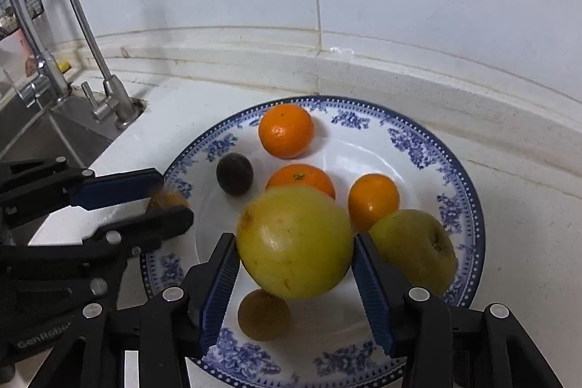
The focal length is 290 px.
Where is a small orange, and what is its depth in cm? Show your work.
Position in the image: (287, 126)
Endpoints: (258, 131), (313, 131)
Apparent size = 313 - 258 = 55 px
True size: about 3.9 cm
Distance from the camera = focal length * true size / apparent size = 290 * 3.9 / 55 = 20.6 cm
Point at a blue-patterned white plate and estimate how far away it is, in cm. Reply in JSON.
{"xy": [331, 357], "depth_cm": 11.3}
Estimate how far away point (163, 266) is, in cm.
15.1
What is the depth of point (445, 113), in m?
0.212
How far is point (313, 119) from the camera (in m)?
0.233
